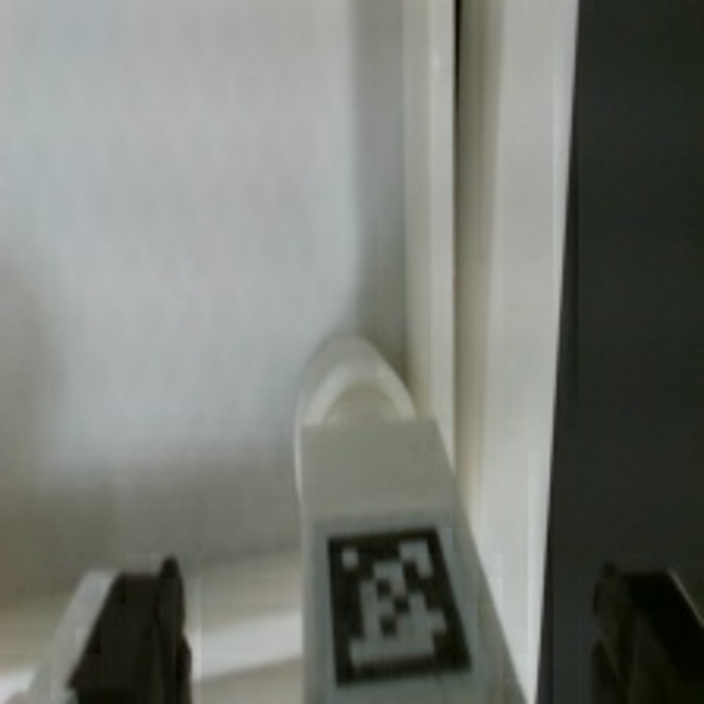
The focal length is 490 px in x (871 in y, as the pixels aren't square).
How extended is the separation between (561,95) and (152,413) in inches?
4.63

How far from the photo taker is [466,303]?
0.422ft

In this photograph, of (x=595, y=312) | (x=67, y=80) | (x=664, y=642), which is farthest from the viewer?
(x=595, y=312)

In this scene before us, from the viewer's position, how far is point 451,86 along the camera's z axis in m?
0.133

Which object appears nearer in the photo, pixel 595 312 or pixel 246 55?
pixel 246 55

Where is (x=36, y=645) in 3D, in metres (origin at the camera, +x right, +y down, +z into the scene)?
(-0.076, 0.040, 0.118)

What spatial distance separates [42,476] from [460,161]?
121 mm

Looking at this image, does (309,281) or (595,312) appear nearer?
(309,281)

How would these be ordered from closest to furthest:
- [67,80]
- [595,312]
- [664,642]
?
1. [664,642]
2. [67,80]
3. [595,312]

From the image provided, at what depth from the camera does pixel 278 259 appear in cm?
14.0

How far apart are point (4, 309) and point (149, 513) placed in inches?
1.87

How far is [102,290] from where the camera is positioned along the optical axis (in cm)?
13.3

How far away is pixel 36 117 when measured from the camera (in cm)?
12.8

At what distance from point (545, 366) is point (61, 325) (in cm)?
12.8

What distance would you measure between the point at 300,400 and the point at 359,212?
35 mm

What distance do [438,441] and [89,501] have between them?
9.7 centimetres

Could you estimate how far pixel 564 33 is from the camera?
0.125 m

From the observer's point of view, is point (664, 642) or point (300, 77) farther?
point (300, 77)

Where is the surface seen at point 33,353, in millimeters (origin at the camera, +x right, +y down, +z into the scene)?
(-86, 1, 132)

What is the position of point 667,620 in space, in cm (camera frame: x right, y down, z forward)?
(4.6, 2.3, 7.4)

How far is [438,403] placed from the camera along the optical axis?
0.134m

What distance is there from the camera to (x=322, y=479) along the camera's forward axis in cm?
9.1

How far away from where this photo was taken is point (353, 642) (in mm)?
71
